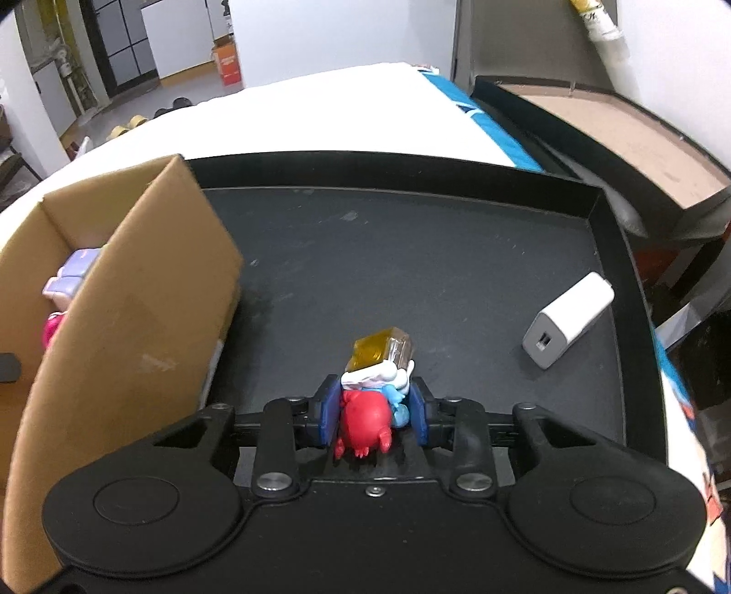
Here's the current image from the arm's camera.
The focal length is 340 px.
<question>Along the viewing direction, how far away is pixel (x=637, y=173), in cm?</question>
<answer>24 cm.</answer>
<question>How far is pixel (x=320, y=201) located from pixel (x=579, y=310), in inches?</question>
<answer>8 in.</answer>
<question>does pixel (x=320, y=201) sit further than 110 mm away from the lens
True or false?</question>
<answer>True.</answer>
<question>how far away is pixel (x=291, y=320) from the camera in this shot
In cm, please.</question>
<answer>19 cm.</answer>
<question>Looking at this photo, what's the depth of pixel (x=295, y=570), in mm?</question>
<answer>36 mm.</answer>
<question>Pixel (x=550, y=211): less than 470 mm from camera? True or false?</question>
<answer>True.</answer>
